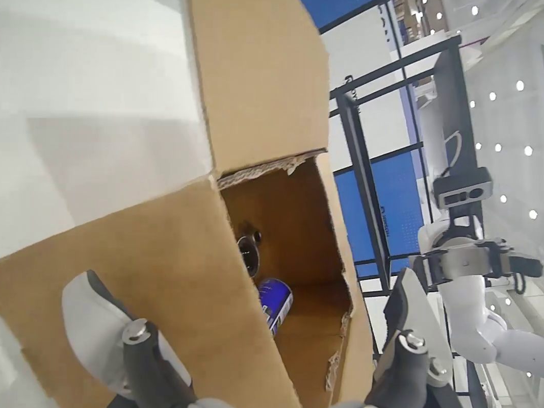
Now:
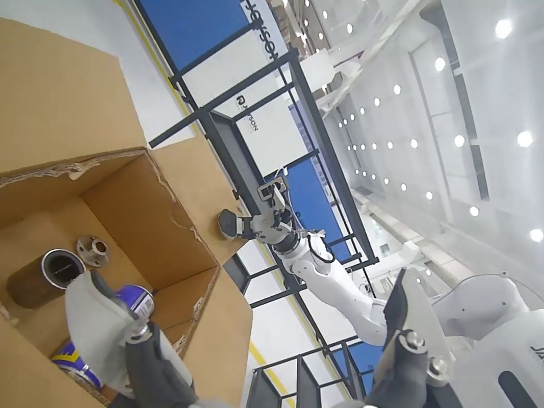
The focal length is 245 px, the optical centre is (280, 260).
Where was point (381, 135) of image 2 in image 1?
[490, 134]
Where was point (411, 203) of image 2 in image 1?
[509, 219]
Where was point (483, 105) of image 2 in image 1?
out of view
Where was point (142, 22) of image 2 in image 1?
out of view
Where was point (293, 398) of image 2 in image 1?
hidden
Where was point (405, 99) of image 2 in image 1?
[527, 98]
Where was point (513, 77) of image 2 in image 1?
out of view
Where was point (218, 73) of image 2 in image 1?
[327, 49]
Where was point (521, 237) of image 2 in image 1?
out of view
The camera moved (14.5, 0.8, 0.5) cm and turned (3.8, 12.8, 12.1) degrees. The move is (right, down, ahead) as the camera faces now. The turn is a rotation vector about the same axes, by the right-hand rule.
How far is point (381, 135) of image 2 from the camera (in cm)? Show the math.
Match in image 1: (490, 134)
Lens distortion: too large to triangulate
Depth by eye ≈ 556.2 cm
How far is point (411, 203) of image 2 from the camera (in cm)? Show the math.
Match in image 1: (509, 219)
Lens distortion: too large to triangulate
Depth by eye ≈ 571.7 cm
